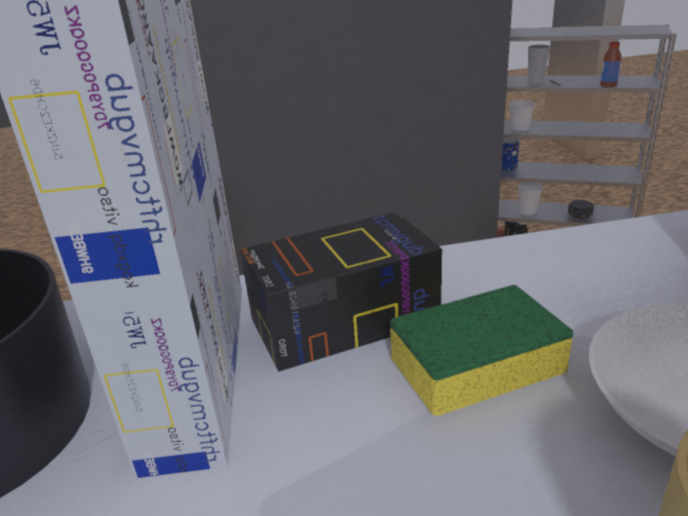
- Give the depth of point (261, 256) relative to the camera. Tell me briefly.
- Roughly 46.0cm from the viewpoint.
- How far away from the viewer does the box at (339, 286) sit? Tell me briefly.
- It's 43.0cm away.
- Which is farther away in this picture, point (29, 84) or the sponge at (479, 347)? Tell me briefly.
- The sponge at (479, 347), I'd say.
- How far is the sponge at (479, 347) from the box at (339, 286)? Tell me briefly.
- Best guess: 10.6cm.
